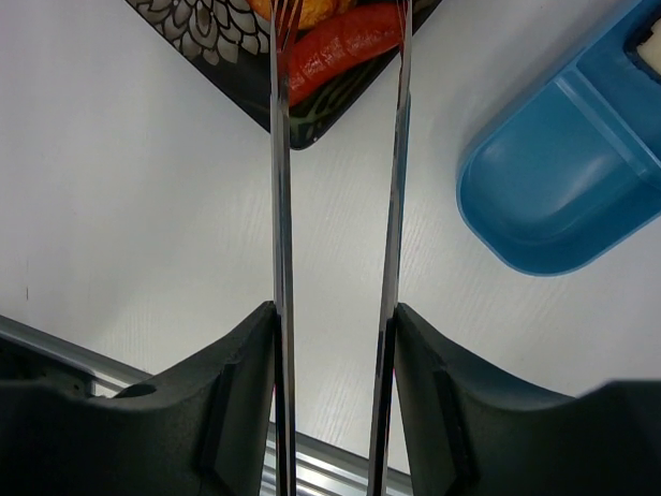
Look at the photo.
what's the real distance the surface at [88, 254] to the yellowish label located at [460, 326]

I don't see the yellowish label anywhere in the frame.

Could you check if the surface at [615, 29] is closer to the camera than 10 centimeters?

Nope.

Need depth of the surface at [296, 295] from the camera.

Roughly 35.9 centimeters.

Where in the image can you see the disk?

This photo doesn't show any disk.

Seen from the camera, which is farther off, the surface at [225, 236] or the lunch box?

Farther: the surface at [225, 236]

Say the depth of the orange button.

I don't see any orange button in this image.

